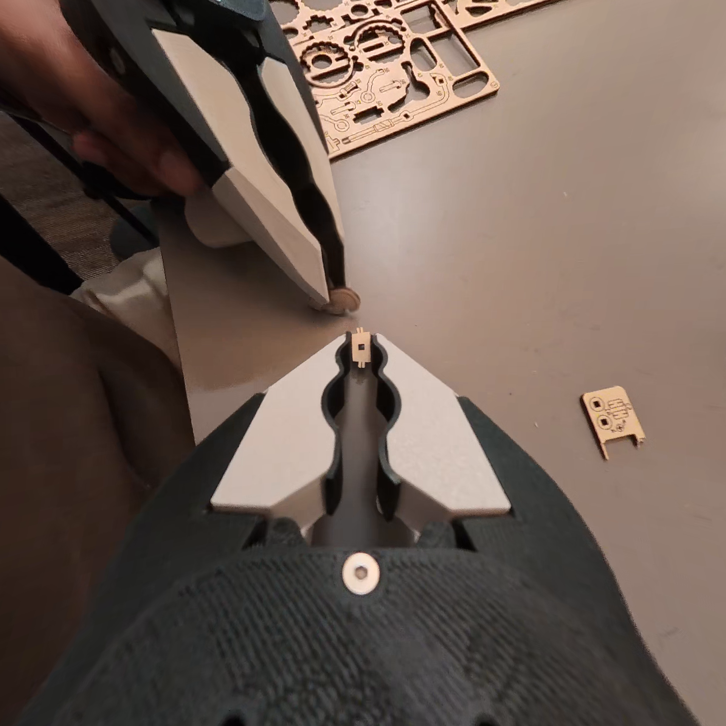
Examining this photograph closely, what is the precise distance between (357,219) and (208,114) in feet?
0.307

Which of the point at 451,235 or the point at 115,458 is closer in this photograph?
the point at 115,458

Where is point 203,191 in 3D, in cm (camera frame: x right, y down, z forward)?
(-7.0, -7.5, 13.3)

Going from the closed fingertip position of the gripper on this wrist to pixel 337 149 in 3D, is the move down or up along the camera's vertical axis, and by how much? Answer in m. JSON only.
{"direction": "up", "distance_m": 0.119}

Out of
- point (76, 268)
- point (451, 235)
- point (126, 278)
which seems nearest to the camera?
point (451, 235)

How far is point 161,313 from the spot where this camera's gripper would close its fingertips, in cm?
19.6

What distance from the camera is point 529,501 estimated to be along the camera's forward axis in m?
0.065

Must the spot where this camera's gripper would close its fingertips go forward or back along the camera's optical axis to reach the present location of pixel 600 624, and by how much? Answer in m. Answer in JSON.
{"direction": "back", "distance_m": 0.105}

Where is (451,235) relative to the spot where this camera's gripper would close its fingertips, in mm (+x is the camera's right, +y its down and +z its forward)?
(52, -61, 27)

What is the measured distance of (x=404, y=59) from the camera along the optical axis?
0.206 metres

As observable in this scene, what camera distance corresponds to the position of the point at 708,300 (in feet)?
0.556

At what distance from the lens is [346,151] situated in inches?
7.51

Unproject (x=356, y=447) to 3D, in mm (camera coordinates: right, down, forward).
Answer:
(-3, 42, 150)

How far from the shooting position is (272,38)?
0.134m

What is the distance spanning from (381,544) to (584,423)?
0.117 metres

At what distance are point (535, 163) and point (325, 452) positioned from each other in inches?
8.77

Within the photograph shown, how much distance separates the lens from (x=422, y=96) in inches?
8.12

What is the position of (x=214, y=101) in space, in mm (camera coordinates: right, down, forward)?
(-51, -90, 105)

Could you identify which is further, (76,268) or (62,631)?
(76,268)

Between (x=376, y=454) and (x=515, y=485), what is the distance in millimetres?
87

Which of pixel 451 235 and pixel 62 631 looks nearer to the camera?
pixel 62 631

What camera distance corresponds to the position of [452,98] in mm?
200

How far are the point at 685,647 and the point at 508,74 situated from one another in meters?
0.333

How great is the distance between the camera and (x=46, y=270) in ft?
0.997

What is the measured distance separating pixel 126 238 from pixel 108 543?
1.139 m

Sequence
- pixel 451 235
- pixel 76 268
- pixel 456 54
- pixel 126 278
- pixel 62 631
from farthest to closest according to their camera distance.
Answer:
pixel 76 268 → pixel 126 278 → pixel 456 54 → pixel 451 235 → pixel 62 631

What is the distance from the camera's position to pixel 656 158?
0.635 ft
